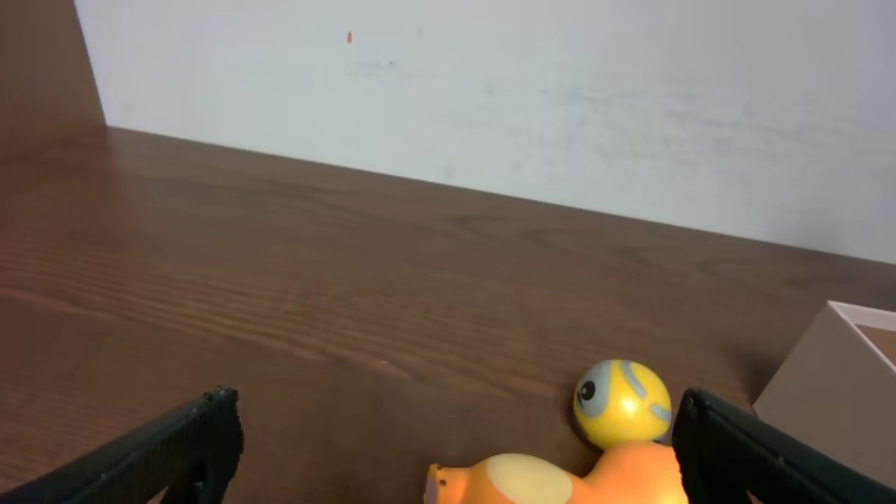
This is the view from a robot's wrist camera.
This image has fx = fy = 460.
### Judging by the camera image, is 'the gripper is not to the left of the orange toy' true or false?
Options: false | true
false

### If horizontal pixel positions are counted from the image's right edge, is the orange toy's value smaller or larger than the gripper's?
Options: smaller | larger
smaller

